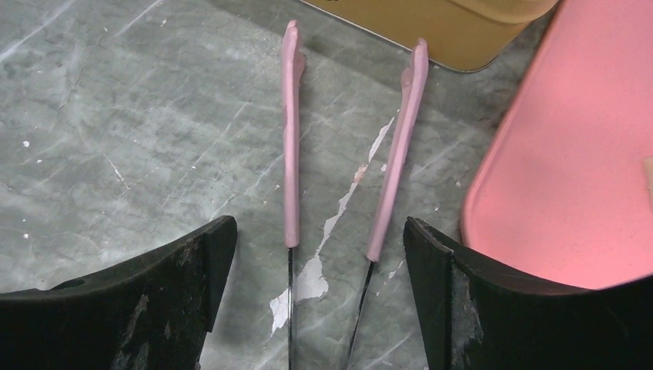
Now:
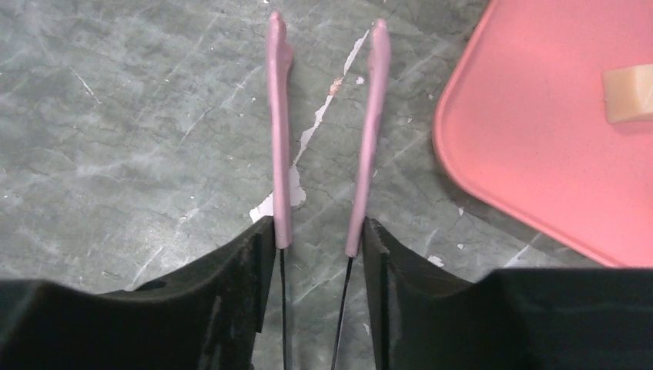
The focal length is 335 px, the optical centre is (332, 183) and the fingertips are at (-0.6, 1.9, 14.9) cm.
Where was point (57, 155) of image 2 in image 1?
[84, 240]
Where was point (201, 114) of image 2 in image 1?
[225, 201]
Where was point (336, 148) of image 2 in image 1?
[360, 237]
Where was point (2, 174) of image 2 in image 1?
[31, 258]
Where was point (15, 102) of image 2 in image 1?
[51, 187]
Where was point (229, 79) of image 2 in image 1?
[253, 166]
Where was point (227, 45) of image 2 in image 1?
[253, 133]
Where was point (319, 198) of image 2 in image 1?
[341, 289]
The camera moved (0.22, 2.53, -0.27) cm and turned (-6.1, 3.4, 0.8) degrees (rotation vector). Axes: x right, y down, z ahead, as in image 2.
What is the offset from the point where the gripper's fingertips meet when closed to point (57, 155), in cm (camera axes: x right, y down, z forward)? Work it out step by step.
Match in image 1: (84, 240)
Lens distortion: small
Corrected for the turn = (84, 240) rotated by (6.1, -3.4, -0.8) degrees = (56, 209)
Disparity in y = 209 - 155 = 54 px
Pixels from centre = 209 - 183 = 26 px
Depth = (focal length * move down - pixels from centre * move ahead) / disparity = (335 * 2.53 - 26 * (-0.27)) / 54 = (847.55 - (-7.02)) / 54 = 854.57 / 54 = 15.8 cm
Right of the camera ≈ -13.2 cm
Down from the camera ≈ -1.3 cm
From the fingertips = (right, down, depth) - fingertips = (-13.2, -1.3, 15.8) - (-0.6, 1.9, 14.9) = (-12.6, -3.2, 0.9) cm
Between the fingers? no
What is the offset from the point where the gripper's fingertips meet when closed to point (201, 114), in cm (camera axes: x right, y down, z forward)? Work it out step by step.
Match in image 1: (225, 201)
Lens distortion: small
Corrected for the turn = (225, 201) rotated by (6.1, -3.4, -0.8) degrees = (203, 167)
Disparity in y = 167 - 114 = 53 px
Pixels from centre = 167 - 183 = -16 px
Depth = (focal length * move down - pixels from centre * move ahead) / disparity = (335 * 2.53 - (-16) * (-0.27)) / 53 = (847.55 - 4.32) / 53 = 843.23 / 53 = 15.9 cm
Right of the camera = (x - centre x) * depth / focal length = (201 - 332) * 15.9 / 335 = -6.2 cm
Down from the camera = (y - centre y) * depth / focal length = (114 - 183) * 15.9 / 335 = -3.3 cm
From the fingertips = (right, down, depth) - fingertips = (-6.2, -3.3, 15.9) - (-0.6, 1.9, 14.9) = (-5.6, -5.2, 1.0) cm
Between the fingers? no
